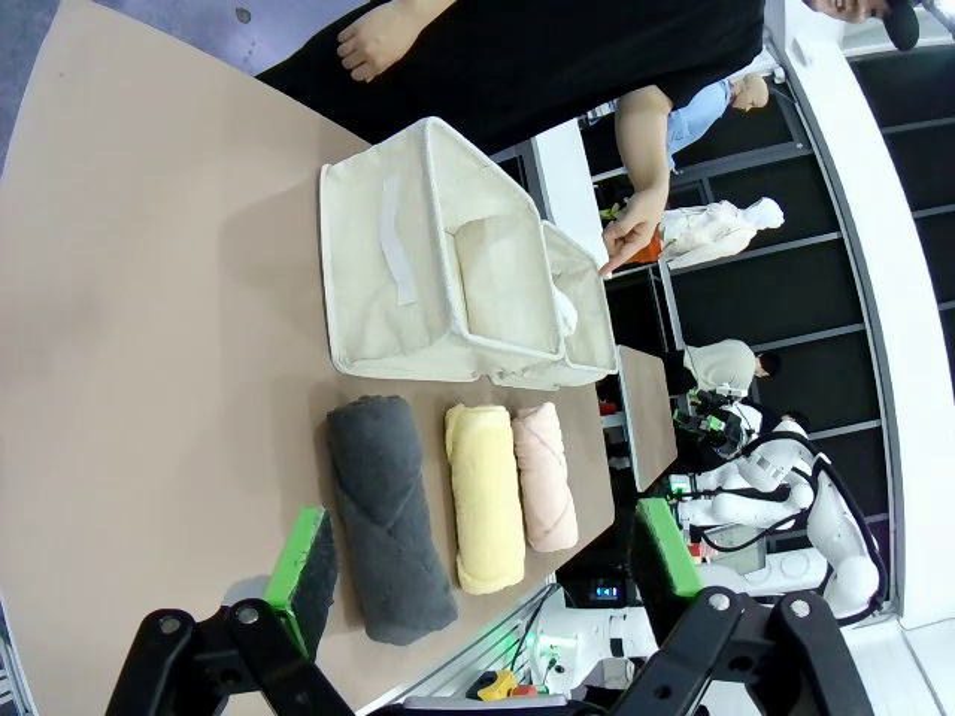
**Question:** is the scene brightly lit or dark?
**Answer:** brightly lit

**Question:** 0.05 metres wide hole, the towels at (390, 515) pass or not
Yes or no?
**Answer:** no

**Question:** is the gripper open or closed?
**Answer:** it's open

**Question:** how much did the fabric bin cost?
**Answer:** can't tell from the photo

